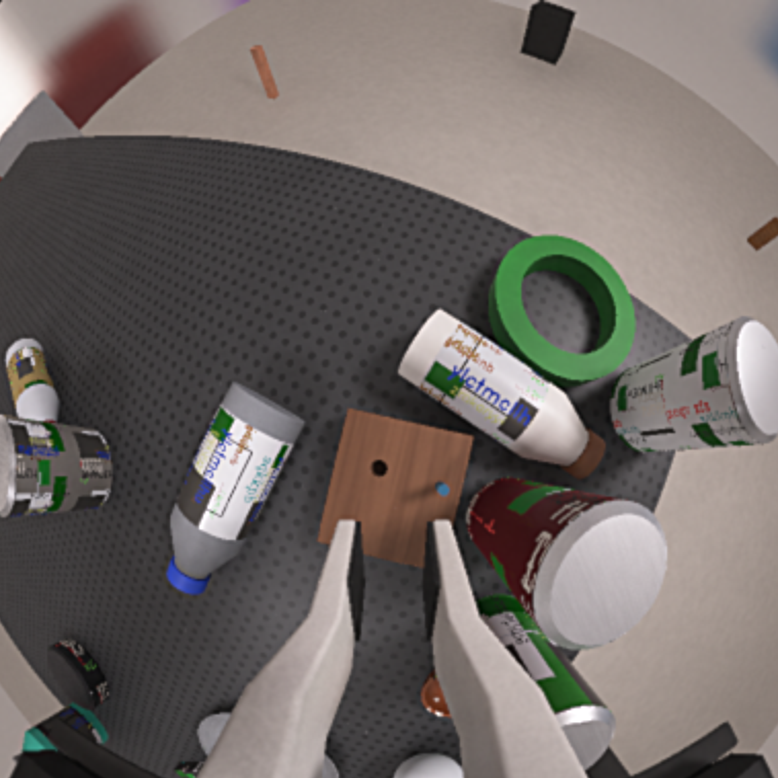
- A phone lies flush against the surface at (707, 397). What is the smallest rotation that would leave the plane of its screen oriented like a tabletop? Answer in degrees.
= 90
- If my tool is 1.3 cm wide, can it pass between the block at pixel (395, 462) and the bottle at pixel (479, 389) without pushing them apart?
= no
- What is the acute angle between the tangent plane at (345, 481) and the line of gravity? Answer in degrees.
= 90
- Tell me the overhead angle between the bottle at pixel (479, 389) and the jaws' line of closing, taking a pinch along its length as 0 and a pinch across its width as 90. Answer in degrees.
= 34
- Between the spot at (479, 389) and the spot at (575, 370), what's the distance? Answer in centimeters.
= 7.6
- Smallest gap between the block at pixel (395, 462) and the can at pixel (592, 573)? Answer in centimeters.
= 1.0
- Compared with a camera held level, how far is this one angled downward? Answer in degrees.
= 79
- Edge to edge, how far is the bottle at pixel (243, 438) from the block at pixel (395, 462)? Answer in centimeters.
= 2.4
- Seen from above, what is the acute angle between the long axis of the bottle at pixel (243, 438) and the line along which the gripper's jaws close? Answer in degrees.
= 62
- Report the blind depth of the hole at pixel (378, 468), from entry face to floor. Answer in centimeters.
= 1.3
